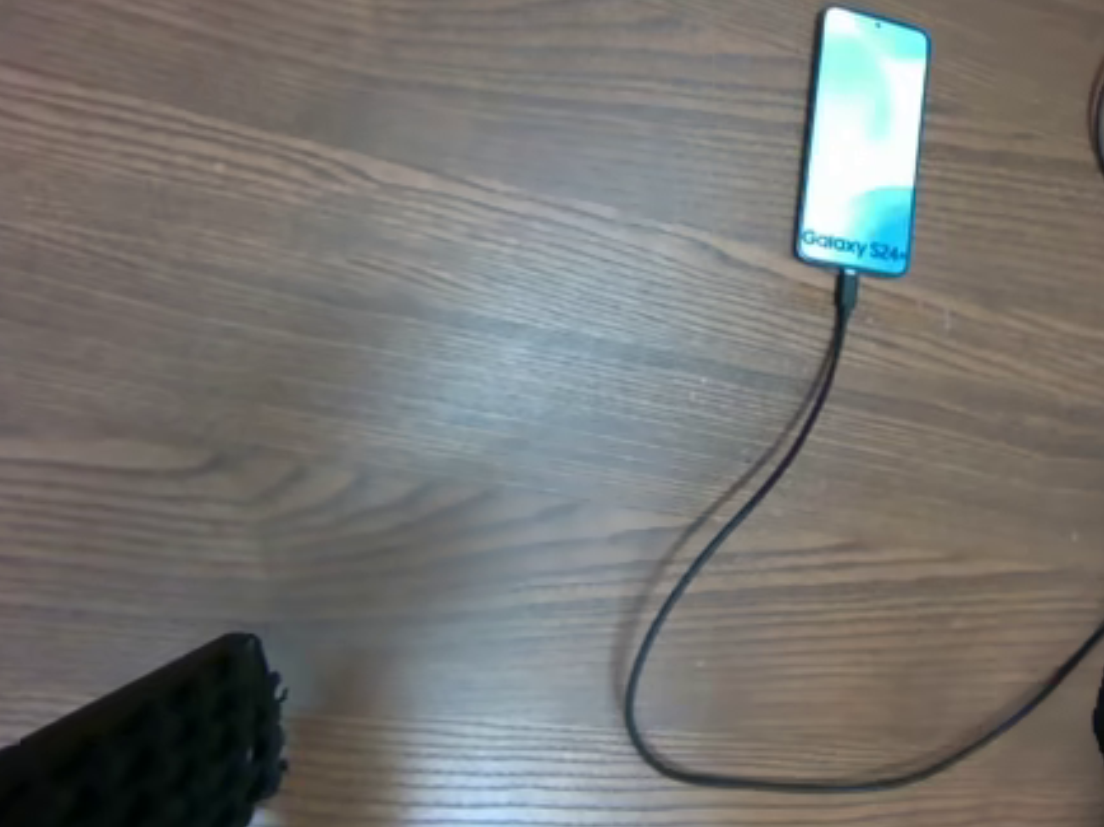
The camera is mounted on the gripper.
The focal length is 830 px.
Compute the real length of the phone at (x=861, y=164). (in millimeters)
about 154 mm

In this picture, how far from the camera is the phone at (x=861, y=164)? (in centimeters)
about 50 cm

